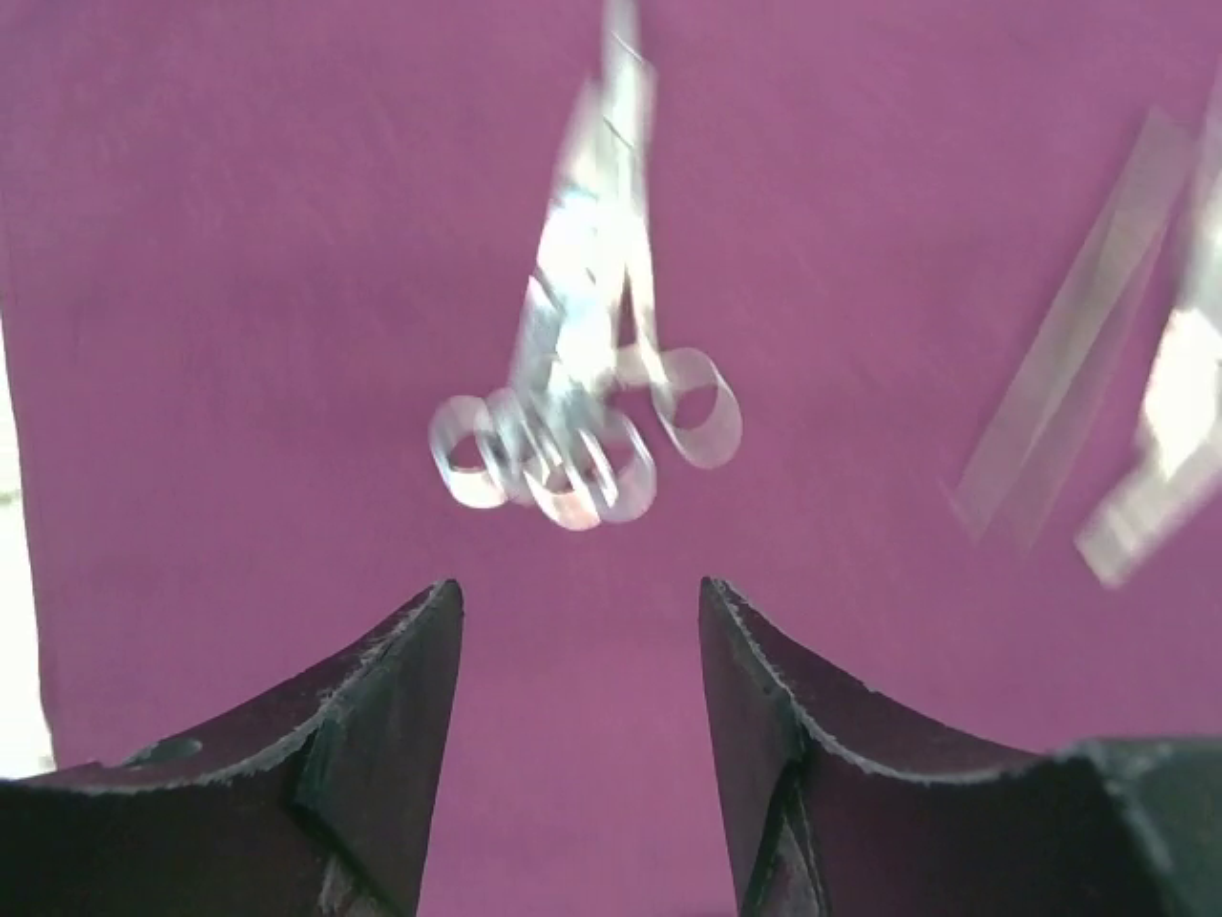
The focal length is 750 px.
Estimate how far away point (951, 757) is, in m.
0.061
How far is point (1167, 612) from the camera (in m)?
0.249
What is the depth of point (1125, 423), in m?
0.235
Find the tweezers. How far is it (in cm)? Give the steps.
Position in the image: (1089, 411)
Opposite edges: (1047, 314), (1119, 350)
Size in the image = sqrt((1119 - 1047)^2 + (350 - 314)^2) = 80 px
Physical size: about 2.6 cm
Distance from the camera = focal length * physical size / size in the image = 750 * 2.6 / 80 = 24.4 cm
